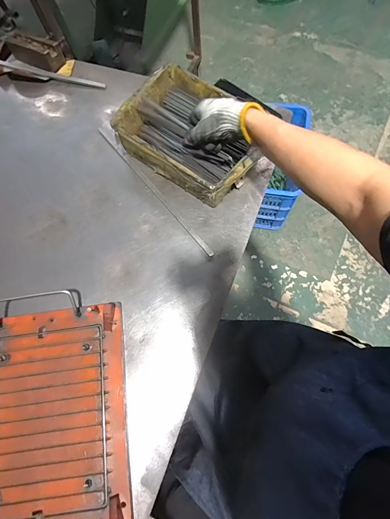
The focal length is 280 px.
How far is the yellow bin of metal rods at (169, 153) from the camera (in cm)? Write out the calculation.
Opposite edges: (131, 96), (246, 175)
Actual span ≈ 25.7 cm
Span in the image = √((246 - 131)² + (175 - 96)²) = 140 px
Depth = focal length · actual span / span in the image = 280 · 25.7 / 140 = 51.4 cm
